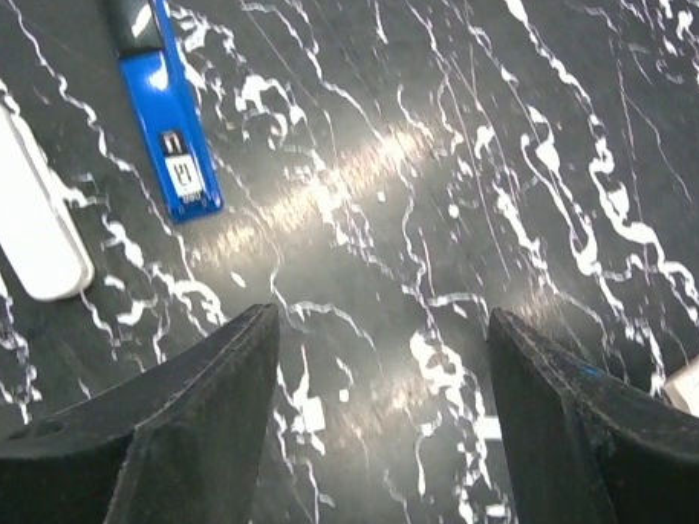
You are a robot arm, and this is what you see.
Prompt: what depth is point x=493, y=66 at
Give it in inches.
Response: I'd say 16 in.

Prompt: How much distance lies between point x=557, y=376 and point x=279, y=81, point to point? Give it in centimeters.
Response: Approximately 32 cm.

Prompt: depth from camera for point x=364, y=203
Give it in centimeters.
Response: It's 38 cm away.

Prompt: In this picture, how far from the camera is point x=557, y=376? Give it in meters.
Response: It's about 0.10 m away.

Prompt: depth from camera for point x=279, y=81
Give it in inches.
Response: Roughly 15 in from the viewpoint.

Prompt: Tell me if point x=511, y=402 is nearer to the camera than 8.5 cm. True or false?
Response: false

